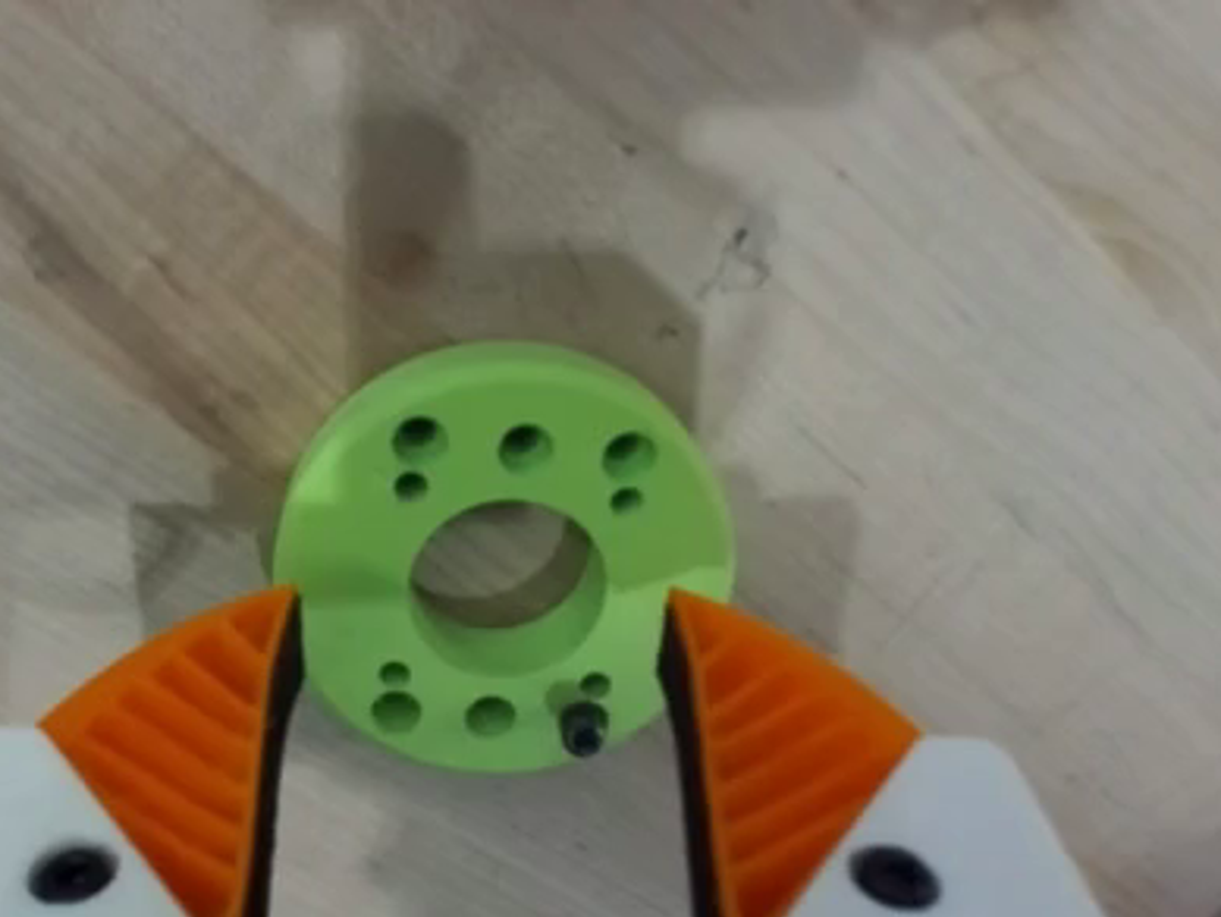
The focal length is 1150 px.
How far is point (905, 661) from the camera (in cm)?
26.1
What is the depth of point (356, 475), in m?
0.204
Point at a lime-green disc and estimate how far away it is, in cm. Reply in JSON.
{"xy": [503, 422], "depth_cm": 20.4}
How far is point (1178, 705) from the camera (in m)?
0.276
